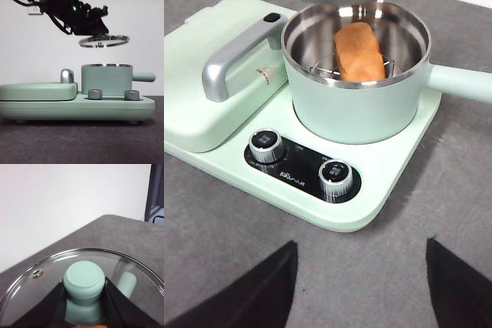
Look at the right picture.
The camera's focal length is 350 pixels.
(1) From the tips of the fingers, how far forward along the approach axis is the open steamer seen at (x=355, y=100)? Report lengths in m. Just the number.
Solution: 0.231
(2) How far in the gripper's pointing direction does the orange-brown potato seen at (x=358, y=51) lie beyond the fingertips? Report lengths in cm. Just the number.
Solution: 27.3
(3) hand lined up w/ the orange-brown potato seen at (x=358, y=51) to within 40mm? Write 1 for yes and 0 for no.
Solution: 0
